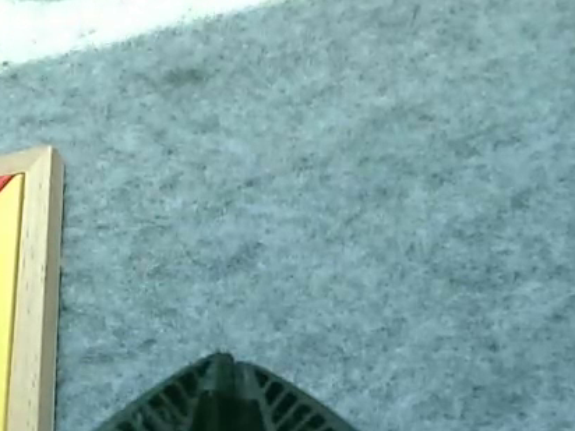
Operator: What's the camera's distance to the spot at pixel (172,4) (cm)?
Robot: About 24.3 cm from the camera.
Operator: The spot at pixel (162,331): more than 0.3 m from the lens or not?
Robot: No.
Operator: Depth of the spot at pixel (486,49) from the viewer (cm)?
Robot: Around 20.2 cm.
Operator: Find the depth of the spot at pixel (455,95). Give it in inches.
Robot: I'd estimate 7.7 in.
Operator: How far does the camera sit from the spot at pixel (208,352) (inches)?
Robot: Around 6.8 in.
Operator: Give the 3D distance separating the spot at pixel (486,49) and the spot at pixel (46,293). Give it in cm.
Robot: 15.4 cm
